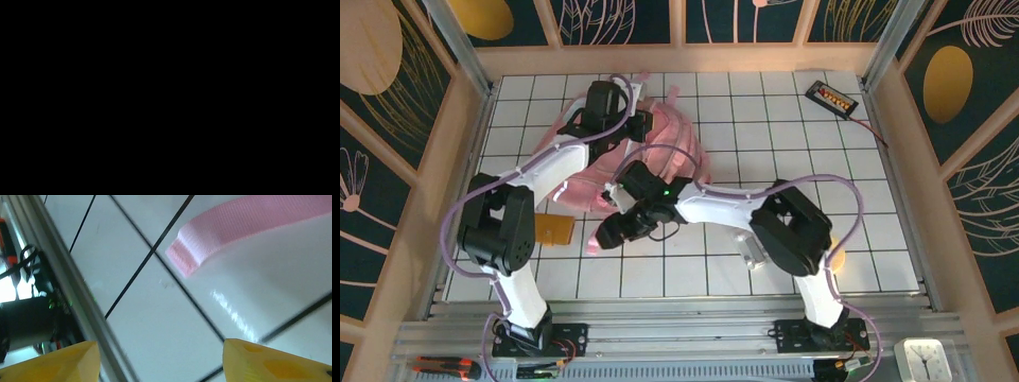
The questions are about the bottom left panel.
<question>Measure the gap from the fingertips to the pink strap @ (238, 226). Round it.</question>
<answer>3 inches</answer>
